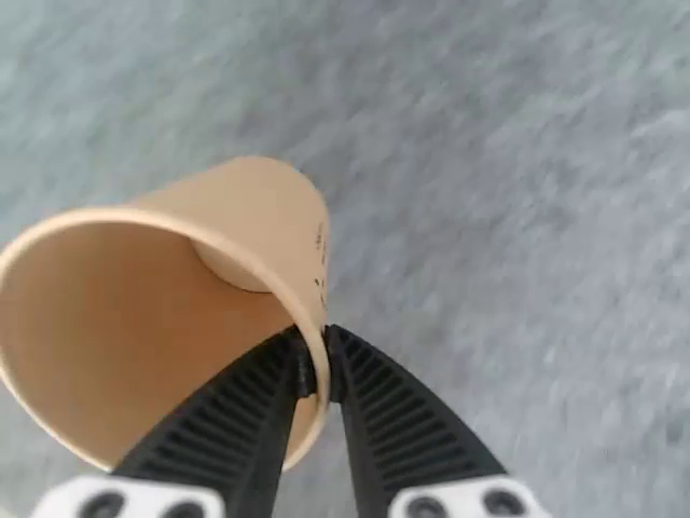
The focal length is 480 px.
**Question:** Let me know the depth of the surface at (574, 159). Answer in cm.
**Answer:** 22.0 centimetres.

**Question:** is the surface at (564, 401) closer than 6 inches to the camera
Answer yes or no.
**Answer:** No.

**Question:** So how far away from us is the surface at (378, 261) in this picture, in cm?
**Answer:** 22.9 centimetres.

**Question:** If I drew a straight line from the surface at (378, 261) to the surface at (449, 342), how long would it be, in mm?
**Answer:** 53 millimetres.

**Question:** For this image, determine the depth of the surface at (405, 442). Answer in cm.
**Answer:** 9.0 centimetres.

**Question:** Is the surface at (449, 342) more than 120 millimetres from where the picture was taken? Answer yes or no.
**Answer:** Yes.

